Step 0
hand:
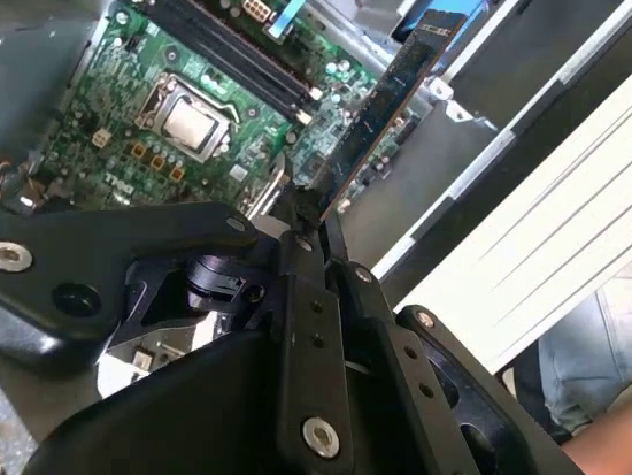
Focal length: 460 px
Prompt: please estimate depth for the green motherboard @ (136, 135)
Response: Roughly 14.8 inches.

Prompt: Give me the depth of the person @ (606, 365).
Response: It's 32.2 inches away.

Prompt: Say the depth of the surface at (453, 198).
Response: I'd say 10.0 inches.

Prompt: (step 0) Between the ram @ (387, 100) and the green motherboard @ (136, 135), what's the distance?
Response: Close to 11.5 inches.

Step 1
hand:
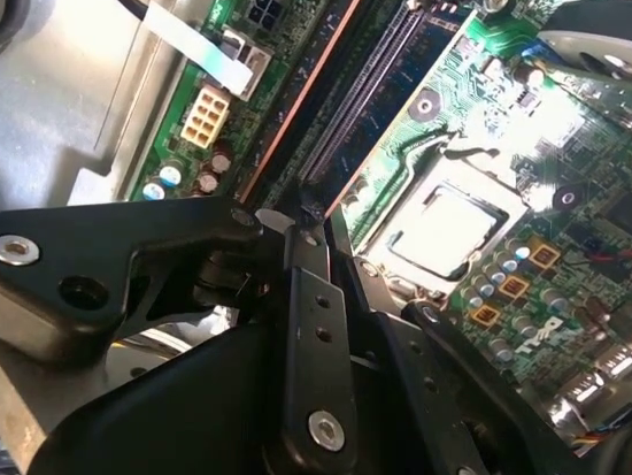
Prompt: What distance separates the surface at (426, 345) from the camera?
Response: It's 3.9 inches away.

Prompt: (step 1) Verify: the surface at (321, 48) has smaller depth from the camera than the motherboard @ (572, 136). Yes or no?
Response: Yes

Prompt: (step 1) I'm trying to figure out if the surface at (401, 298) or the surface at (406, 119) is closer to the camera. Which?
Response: The surface at (406, 119).

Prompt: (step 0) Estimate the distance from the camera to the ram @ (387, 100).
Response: The depth is 5.7 inches.

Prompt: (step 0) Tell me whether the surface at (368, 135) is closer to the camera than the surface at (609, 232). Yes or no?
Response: Yes

